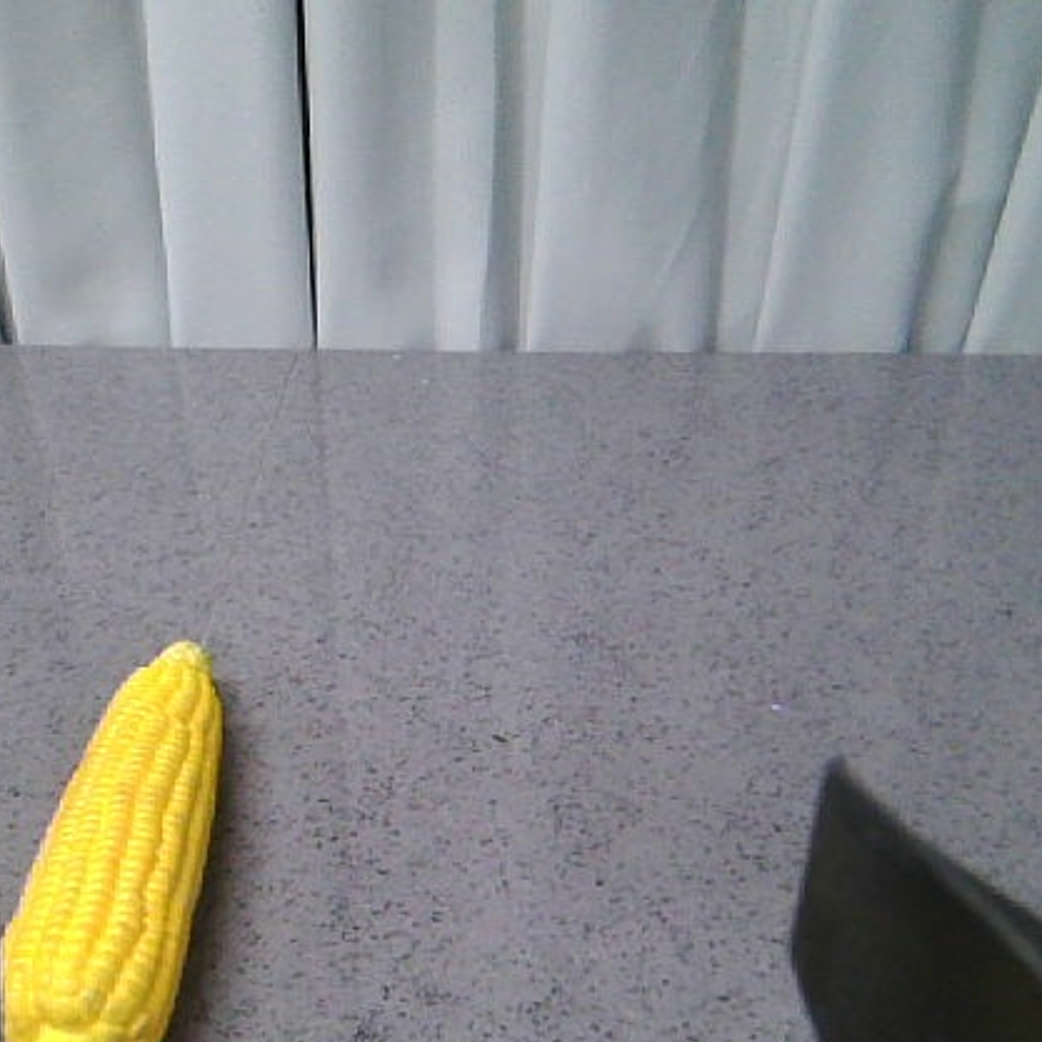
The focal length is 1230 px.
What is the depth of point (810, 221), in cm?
69.6
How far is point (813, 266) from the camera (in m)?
0.712
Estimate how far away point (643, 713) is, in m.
0.471
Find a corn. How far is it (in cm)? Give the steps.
Position in the image: (98, 935)
Opposite edges: (40, 852), (198, 886)
Size in the image = sqrt((198 - 40)^2 + (886 - 852)^2) = 162 px
Actual size: about 4.7 cm
Distance = focal length * actual size / size in the image = 1230 * 4.7 / 162 = 35.7 cm
